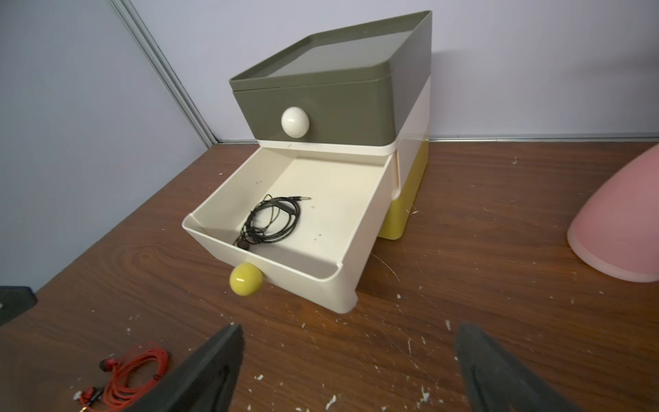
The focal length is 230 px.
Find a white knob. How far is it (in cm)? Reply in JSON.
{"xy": [295, 122], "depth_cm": 23.7}
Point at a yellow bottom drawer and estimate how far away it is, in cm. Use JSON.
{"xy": [402, 213], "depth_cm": 31.8}
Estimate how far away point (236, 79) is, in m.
0.27
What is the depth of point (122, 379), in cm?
28.5
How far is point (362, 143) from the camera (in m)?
0.24
